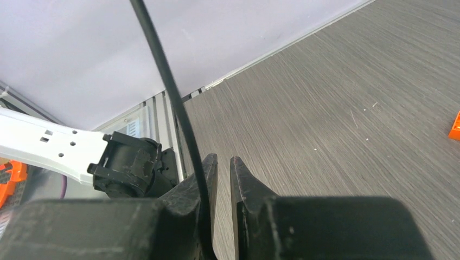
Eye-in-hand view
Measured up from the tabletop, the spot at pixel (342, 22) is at 0.0 centimeters.
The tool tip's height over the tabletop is 21.2 centimeters.
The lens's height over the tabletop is 32.9 centimeters.
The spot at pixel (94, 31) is 20.4 centimeters above the tabletop.
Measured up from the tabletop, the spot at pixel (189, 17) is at 13.3 centimeters.
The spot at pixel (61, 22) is 24.6 centimeters above the tabletop.
